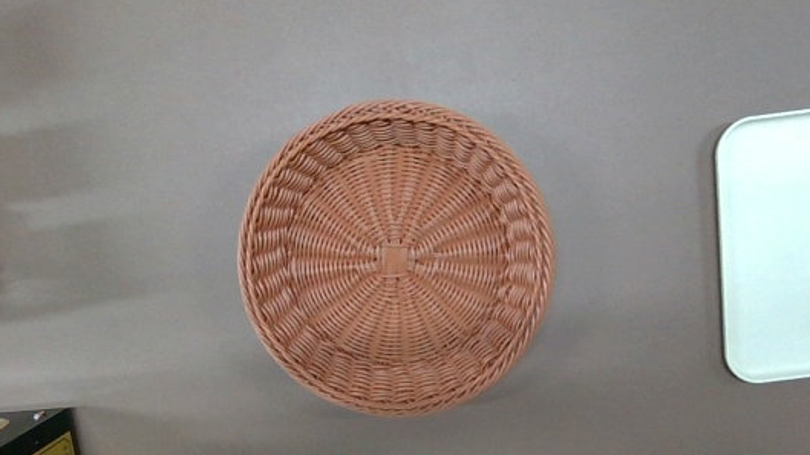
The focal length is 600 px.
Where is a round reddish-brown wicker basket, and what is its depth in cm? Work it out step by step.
Pixel: (395, 250)
Opposite edges: (396, 101), (396, 414)
Apparent span = 414 − 101 = 313 px
Physical span ≈ 28.9 cm
Distance from the camera = focal length × physical span / apparent span = 600 × 28.9 / 313 = 55.4 cm
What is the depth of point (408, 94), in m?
0.579
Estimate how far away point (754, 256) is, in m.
0.589
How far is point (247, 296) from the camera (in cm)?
56.2
